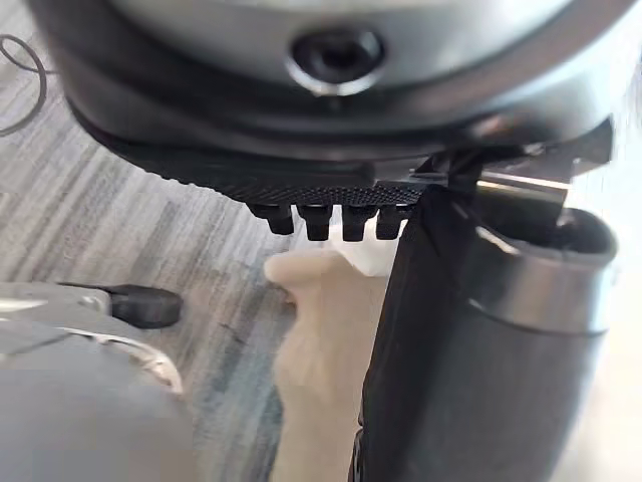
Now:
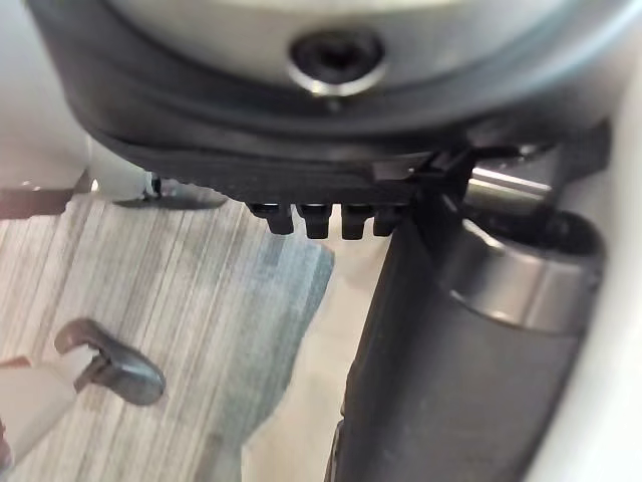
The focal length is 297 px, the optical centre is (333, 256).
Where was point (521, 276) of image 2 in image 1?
moved
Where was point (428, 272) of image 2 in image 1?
on the gripper
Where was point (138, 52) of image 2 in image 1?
on the gripper
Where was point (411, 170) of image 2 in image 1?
on the gripper
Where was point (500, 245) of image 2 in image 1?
moved
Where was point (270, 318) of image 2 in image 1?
[205, 443]
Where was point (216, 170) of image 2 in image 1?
on the gripper
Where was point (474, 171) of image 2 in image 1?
moved
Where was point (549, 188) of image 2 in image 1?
moved
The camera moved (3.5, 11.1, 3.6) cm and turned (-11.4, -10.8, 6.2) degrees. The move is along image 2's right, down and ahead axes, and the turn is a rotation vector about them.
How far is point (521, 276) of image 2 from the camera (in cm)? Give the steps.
Same point in image 1: it moved, so can't triangulate
Estimated depth ≈ 4.2 cm
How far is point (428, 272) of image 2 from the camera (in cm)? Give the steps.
Same point in image 1: it moves with the camera, so can't triangulate
Estimated depth ≈ 5.1 cm
